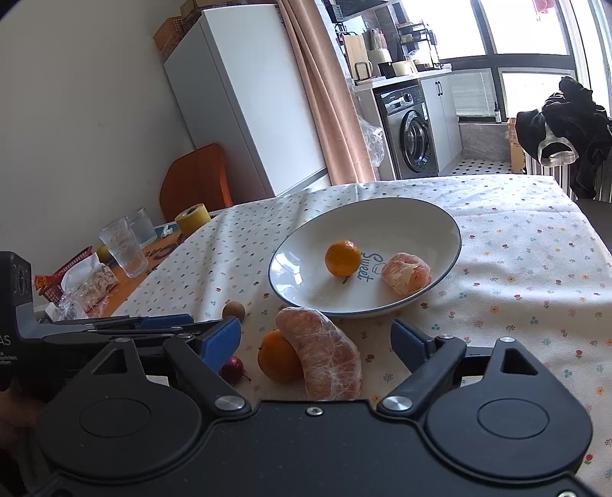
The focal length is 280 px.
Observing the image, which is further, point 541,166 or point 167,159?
point 167,159

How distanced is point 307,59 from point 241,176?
23.99 inches

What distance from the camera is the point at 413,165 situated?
1.766 m

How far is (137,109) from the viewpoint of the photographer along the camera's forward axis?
1.087 metres

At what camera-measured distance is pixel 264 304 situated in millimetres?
313

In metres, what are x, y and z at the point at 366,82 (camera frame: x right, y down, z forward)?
(0.295, -0.962, 1.394)

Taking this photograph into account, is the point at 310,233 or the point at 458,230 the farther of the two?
the point at 310,233

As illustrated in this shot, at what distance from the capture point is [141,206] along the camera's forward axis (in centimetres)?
122.0

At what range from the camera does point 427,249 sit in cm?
29.0

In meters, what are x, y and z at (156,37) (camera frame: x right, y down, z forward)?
(-0.808, -1.103, 0.973)

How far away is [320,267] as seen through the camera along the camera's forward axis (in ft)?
1.102

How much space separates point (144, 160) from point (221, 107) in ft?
1.694

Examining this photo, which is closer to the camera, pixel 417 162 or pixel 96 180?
pixel 96 180

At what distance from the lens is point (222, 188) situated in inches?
43.41

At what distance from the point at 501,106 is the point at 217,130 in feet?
7.868

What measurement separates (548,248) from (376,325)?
210 millimetres

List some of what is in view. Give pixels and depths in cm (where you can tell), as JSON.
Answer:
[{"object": "peeled citrus", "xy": [406, 273], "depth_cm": 23.4}, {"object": "brown round fruit", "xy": [233, 311]}, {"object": "yellow tape roll", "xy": [192, 218], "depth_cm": 60.5}, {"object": "white plate", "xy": [301, 278], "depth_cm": 31.7}, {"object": "dark red fruit", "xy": [232, 369]}, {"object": "orange chair", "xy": [195, 179], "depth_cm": 121.6}]

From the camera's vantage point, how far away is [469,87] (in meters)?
2.050
